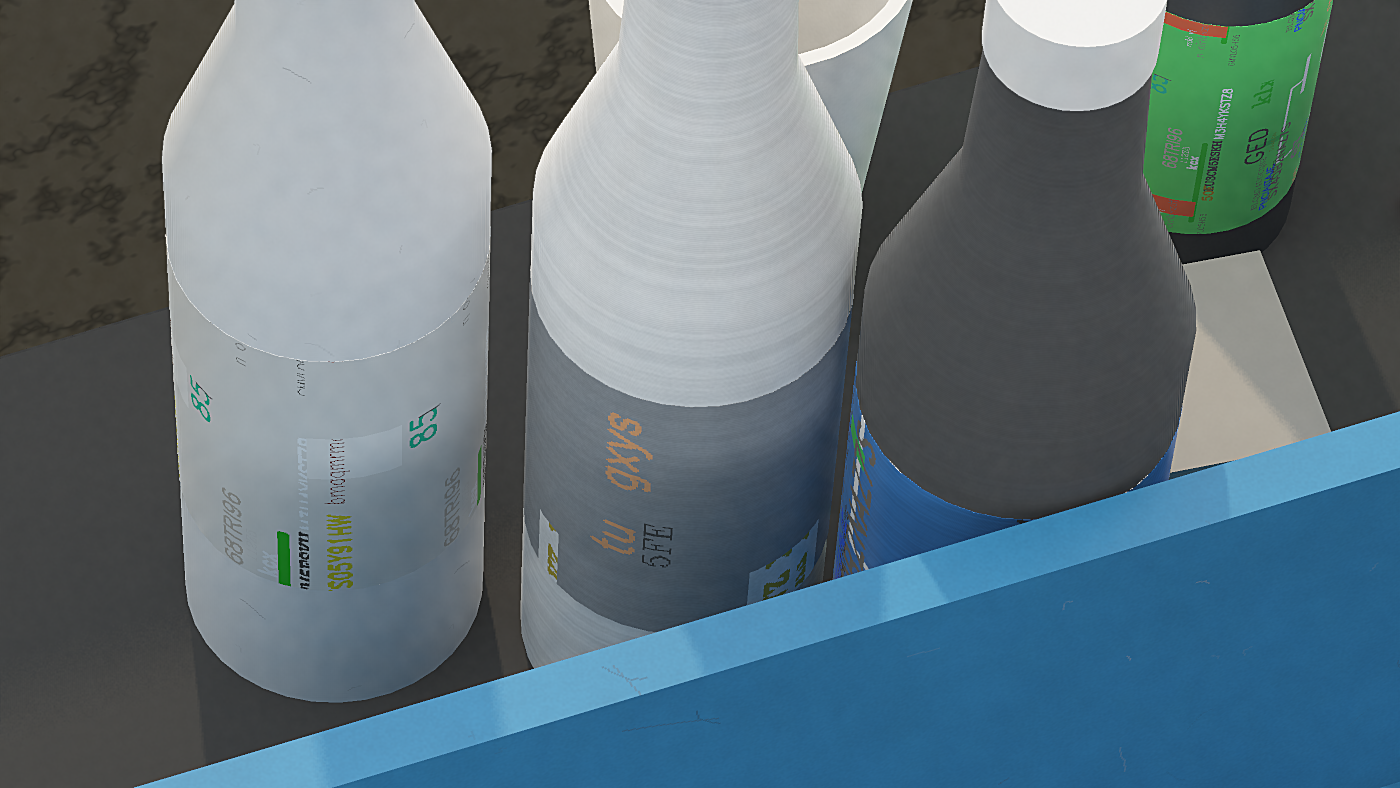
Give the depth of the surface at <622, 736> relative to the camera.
39.7 inches.
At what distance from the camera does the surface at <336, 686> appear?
44.6 inches.
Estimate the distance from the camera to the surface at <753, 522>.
42.4 inches.
